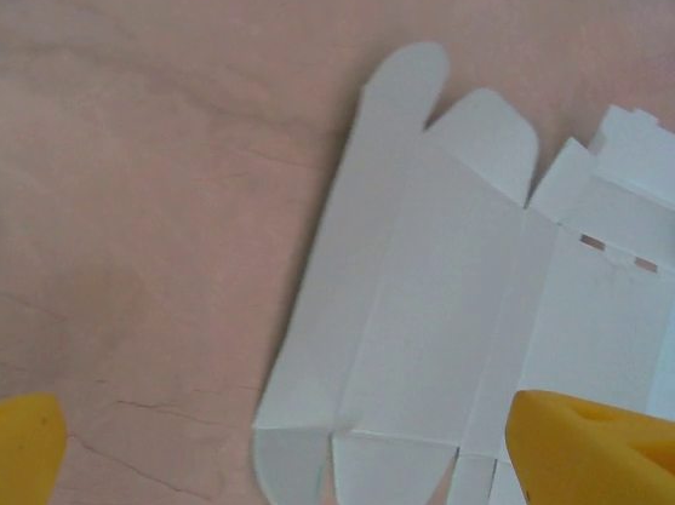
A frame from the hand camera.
The left-right offset of the paper box located at <445, 297> with respect to the end effector is 0.086 metres right.
Ignoring sideways offset, the paper box located at <445, 297> is ahead of the fingertips along the gripper's axis by 0.143 metres.
